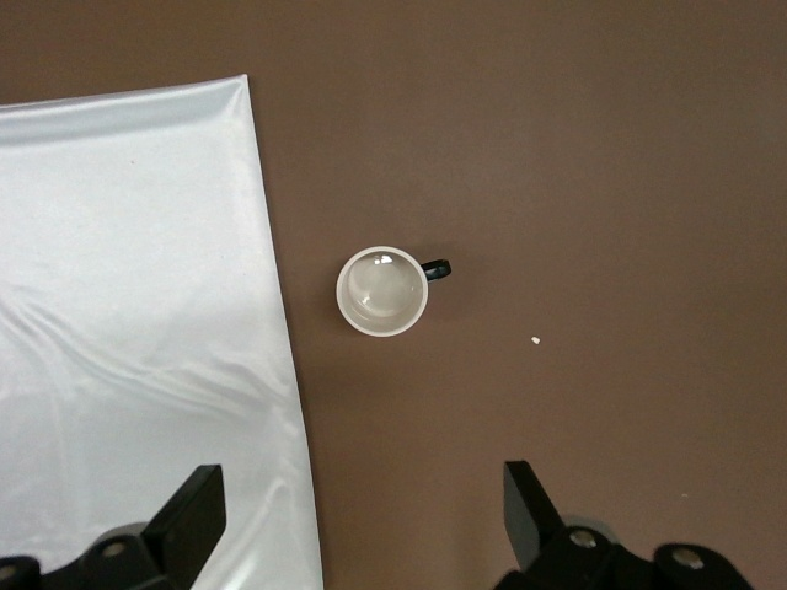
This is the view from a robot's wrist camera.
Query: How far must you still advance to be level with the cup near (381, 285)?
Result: About 414 mm along the axis.
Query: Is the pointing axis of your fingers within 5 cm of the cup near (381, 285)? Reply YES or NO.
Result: YES
